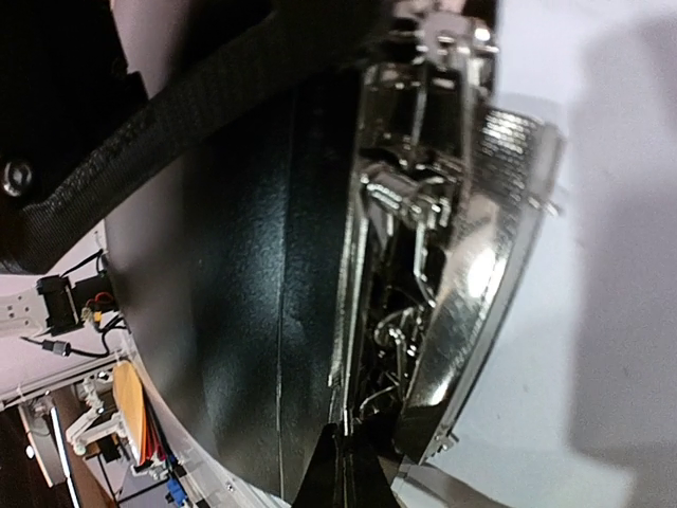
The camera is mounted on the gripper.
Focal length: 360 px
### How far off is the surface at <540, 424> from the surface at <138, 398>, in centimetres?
Roughly 88.9 cm

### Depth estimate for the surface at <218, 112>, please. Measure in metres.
Roughly 0.045 m

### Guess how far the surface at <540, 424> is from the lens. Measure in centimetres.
Roughly 4.8 cm

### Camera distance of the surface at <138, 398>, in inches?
Roughly 27.9 in

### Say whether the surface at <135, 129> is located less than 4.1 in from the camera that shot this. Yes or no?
Yes

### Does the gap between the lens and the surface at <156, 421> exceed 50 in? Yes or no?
No

